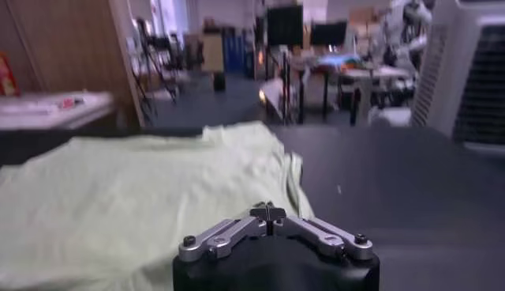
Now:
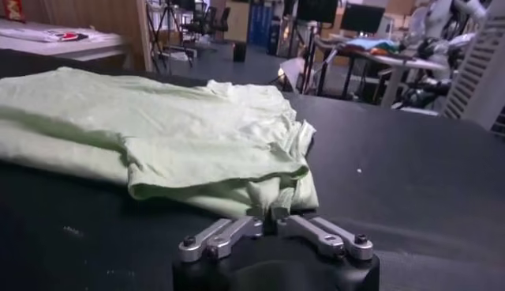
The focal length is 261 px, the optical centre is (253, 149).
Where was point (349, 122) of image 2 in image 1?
[327, 146]
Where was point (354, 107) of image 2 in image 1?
[332, 131]
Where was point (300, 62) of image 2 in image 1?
[278, 83]
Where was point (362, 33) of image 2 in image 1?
[330, 46]
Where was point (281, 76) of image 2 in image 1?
[263, 100]
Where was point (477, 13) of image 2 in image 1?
[427, 19]
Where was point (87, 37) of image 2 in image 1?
[82, 101]
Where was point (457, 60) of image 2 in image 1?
[419, 61]
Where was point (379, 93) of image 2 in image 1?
[356, 100]
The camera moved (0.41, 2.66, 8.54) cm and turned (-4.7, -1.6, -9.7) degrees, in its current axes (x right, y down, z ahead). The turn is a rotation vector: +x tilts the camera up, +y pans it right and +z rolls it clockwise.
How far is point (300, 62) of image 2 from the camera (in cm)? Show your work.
In image 1: (278, 83)
Lens distortion: small
Corrected for the turn = (278, 83) rotated by (4.7, 1.6, 9.7) degrees = (299, 65)
Disparity in y = 65 - 62 = 3 px, too small to triangulate
Estimated depth ≈ 326.7 cm
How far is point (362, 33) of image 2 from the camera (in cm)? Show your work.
In image 1: (330, 46)
Lens distortion: small
Corrected for the turn = (330, 46) rotated by (4.7, 1.6, 9.7) degrees = (360, 35)
Disparity in x = 360 - 362 = -2 px, too small to triangulate
Estimated depth ≈ 349.6 cm
